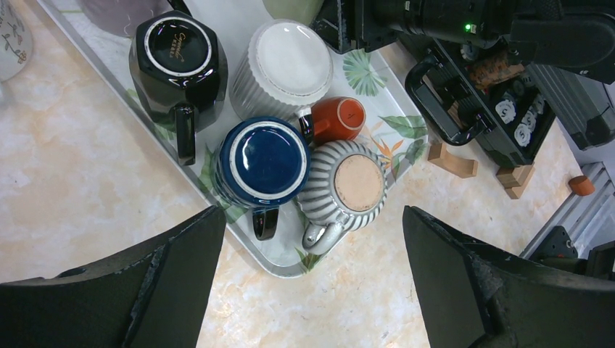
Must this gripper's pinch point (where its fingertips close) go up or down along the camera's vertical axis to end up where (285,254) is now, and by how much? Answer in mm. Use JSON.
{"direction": "down", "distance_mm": 74}

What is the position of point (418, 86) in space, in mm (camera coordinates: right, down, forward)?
(150, -123, 440)

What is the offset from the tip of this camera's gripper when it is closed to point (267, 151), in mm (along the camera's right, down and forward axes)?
(-40, -40, 130)

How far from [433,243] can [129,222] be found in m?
0.30

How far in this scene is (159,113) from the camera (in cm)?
29.1

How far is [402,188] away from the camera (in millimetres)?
447

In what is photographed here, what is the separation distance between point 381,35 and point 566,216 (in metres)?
0.54

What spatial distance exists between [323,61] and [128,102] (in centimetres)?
20.1

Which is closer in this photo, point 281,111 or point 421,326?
point 281,111

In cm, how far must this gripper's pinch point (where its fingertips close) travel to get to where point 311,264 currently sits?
23.1

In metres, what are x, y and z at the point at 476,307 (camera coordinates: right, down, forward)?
(0.044, 0.035, 0.083)

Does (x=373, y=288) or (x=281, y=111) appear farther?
(x=373, y=288)

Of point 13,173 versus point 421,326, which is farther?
point 421,326

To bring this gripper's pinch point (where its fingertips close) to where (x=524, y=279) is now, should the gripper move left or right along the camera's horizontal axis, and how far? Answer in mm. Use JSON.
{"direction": "right", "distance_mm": 45}

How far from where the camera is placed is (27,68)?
292 mm

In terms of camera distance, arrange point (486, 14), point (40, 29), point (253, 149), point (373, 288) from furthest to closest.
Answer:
point (373, 288) → point (40, 29) → point (253, 149) → point (486, 14)

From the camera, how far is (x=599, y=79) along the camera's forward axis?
20.6 cm

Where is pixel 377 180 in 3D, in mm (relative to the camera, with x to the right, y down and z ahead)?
(69, 6, 332)

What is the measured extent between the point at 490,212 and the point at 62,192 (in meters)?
0.57

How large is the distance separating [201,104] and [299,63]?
96 mm

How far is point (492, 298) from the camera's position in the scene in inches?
2.98

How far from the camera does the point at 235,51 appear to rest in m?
0.37

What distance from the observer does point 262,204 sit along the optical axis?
27.5 centimetres

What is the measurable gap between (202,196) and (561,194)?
650 mm

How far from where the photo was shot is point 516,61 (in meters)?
0.40

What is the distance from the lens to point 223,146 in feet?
0.89

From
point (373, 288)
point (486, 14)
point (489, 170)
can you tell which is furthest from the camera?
point (489, 170)
